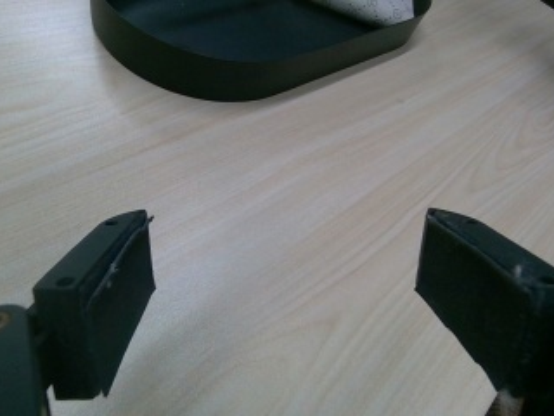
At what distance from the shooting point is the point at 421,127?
0.888 ft

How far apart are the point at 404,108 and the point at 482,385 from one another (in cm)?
18.3

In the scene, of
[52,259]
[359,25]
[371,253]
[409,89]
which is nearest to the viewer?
[52,259]

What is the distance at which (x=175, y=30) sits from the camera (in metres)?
0.24

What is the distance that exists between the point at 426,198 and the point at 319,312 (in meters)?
0.11

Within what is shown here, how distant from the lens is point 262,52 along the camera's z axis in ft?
0.85

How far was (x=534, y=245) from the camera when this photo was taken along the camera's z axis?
0.24 m

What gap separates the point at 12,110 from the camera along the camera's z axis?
6.81 inches

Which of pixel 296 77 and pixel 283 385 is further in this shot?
pixel 296 77

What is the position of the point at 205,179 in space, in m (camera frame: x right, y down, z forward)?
(-0.036, -0.014, 0.187)

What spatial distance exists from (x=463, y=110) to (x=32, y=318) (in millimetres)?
317

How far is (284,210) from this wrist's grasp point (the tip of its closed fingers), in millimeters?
79

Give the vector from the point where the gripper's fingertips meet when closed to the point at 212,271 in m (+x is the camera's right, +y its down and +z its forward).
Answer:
(-0.030, 0.021, 0.048)

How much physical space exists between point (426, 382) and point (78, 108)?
0.21 m

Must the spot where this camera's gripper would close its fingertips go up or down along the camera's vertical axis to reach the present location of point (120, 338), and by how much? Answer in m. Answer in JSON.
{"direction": "down", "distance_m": 0.022}

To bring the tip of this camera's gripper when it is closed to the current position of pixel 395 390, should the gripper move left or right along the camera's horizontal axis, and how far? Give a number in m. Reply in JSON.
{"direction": "right", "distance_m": 0.047}

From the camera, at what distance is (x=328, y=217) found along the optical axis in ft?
0.65

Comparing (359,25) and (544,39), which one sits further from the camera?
(544,39)

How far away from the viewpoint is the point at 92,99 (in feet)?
0.63

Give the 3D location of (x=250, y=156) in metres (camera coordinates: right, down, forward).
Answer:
(-0.015, -0.028, 0.205)

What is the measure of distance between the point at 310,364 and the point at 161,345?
0.197ft

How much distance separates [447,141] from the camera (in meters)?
0.27

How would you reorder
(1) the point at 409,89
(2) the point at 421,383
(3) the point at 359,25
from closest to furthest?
1. (2) the point at 421,383
2. (1) the point at 409,89
3. (3) the point at 359,25

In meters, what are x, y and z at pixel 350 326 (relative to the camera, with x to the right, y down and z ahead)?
(0.032, 0.052, 0.169)

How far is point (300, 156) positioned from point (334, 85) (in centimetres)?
7.9

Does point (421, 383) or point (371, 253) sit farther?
point (371, 253)

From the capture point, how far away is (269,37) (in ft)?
0.89
